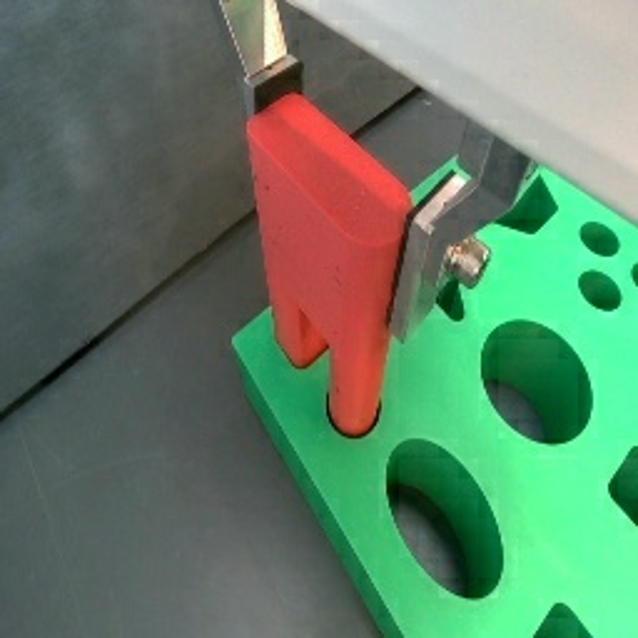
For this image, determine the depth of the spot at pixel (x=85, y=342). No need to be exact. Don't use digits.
Two hundred seventy-three millimetres
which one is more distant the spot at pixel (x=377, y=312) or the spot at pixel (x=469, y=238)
The spot at pixel (x=377, y=312)
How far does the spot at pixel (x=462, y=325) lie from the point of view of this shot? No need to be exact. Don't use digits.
Two hundred eleven millimetres
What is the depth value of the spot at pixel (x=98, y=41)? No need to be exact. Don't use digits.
Two hundred sixty-four millimetres
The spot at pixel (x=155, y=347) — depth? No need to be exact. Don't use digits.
Two hundred seventy-five millimetres
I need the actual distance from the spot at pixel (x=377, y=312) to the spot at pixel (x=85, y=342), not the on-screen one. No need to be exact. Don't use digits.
Two hundred thirty-one millimetres
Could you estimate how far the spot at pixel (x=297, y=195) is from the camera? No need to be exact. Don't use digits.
One hundred twenty-five millimetres
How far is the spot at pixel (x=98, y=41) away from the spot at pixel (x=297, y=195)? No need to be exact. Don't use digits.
Two hundred twenty-nine millimetres
